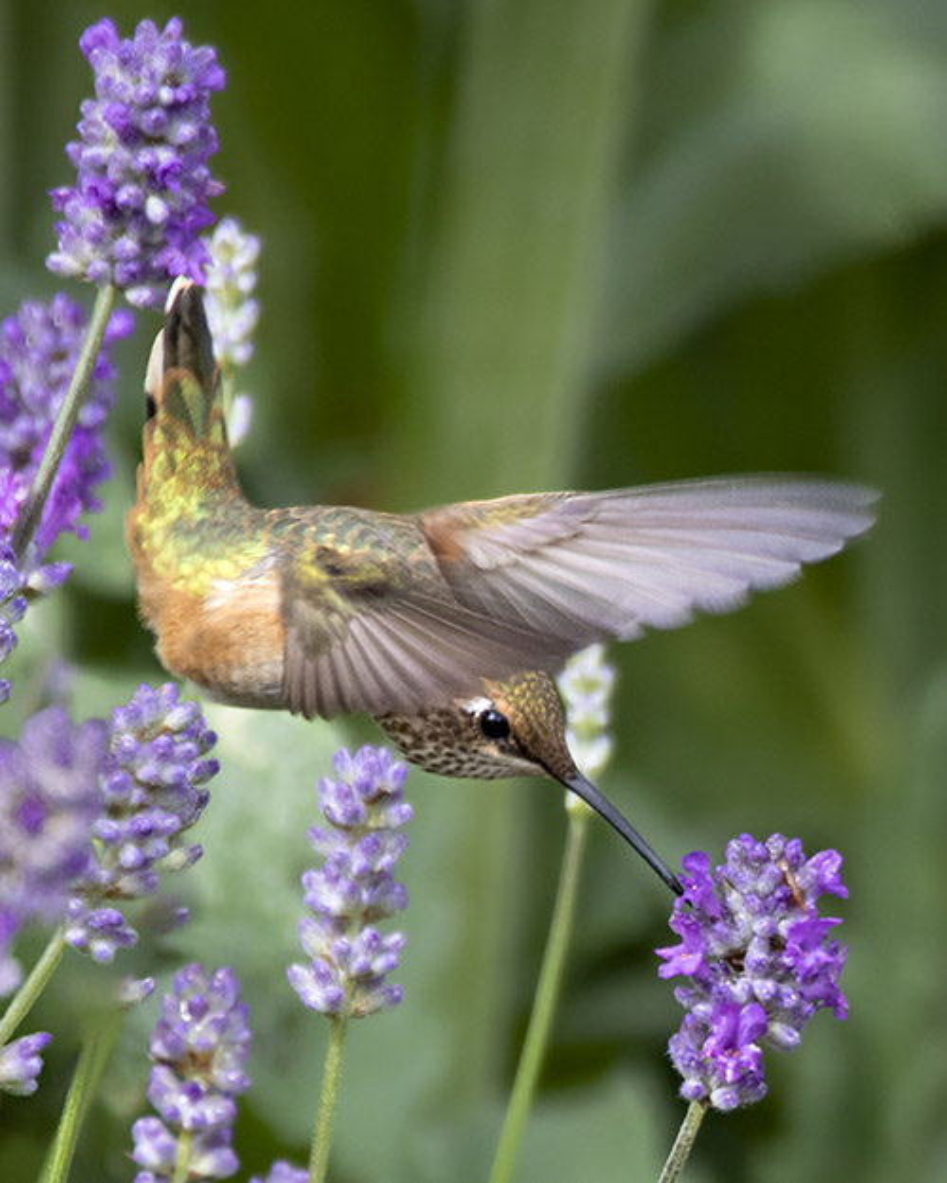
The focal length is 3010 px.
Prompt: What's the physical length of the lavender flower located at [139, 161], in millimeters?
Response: It's about 24 millimeters long.

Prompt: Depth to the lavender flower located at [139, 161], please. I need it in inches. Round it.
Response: 11 inches, roughly.

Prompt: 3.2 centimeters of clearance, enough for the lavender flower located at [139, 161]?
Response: Yep.

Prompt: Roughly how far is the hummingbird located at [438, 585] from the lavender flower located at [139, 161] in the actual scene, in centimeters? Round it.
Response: approx 5 centimeters

